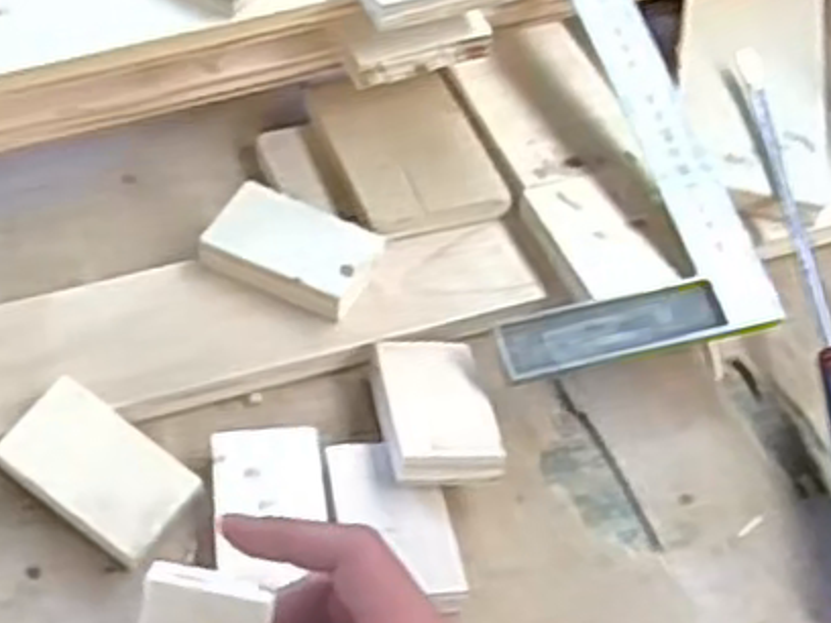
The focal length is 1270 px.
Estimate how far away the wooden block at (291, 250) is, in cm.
56.5
